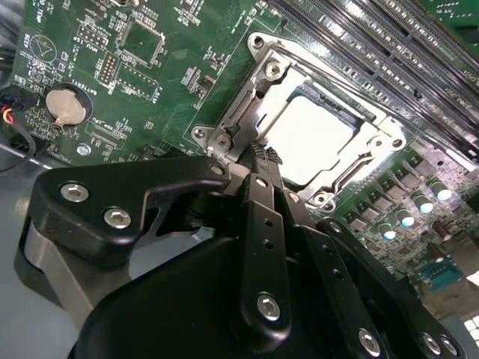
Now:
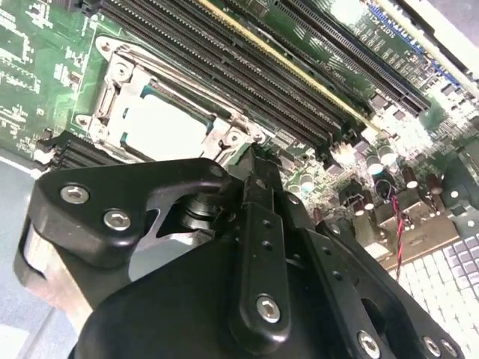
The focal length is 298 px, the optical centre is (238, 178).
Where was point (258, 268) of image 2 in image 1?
on the gripper
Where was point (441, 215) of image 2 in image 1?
out of view
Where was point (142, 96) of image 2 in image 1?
[289, 99]
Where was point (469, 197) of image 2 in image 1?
out of view
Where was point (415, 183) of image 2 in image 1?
out of view
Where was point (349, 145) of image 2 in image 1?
out of view
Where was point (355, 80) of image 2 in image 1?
out of view
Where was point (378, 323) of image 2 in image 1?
on the gripper
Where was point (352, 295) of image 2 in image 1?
on the gripper
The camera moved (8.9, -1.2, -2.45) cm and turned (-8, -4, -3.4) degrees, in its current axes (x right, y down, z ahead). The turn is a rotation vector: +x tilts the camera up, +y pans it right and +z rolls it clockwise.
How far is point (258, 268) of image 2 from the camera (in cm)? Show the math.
Match in image 1: it moves with the camera, so can't triangulate
Estimated depth ≈ 7.2 cm
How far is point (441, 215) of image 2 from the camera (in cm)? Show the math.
Match in image 1: out of view, so can't triangulate
Estimated depth ≈ 17.6 cm
